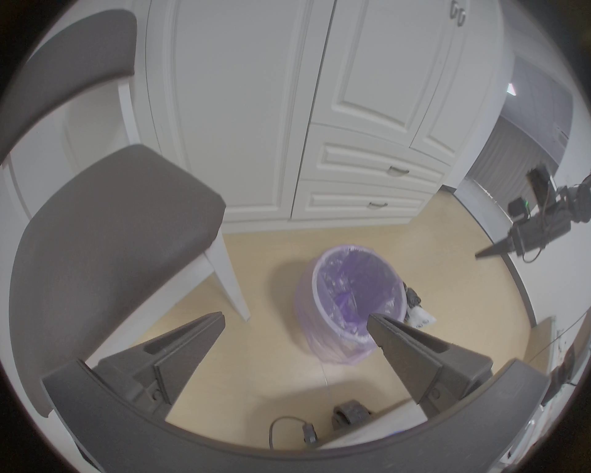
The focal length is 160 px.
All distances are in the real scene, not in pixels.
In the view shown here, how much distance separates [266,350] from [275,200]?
1.594 ft

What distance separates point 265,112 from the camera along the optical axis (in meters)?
0.323

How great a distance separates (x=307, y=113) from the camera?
0.342 m

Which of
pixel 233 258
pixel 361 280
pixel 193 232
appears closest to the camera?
pixel 193 232

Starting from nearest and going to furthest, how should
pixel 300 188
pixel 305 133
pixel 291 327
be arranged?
pixel 305 133, pixel 291 327, pixel 300 188

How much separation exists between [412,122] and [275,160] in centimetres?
47.8

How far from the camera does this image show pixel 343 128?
39.1 centimetres

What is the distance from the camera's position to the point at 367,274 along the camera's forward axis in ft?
1.339

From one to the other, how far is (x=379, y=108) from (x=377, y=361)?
0.788m

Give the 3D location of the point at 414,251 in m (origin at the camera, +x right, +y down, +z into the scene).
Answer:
(0.664, 0.078, 0.763)

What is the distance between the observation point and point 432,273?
2.229 feet

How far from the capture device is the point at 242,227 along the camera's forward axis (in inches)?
24.85

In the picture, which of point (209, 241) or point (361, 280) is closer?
point (209, 241)

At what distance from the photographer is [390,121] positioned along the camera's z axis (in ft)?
1.248

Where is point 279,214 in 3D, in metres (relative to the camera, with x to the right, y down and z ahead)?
(-0.063, -0.088, 0.612)

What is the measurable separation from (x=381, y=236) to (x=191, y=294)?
35.12 inches

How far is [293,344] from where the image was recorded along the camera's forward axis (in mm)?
426

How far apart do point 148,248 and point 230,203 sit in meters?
0.461

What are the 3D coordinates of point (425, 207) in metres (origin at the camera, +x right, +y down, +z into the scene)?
(1.129, -0.256, 1.131)

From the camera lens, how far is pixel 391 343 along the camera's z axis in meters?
0.061

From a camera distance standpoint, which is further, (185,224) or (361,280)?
(361,280)

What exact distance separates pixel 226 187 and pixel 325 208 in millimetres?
384
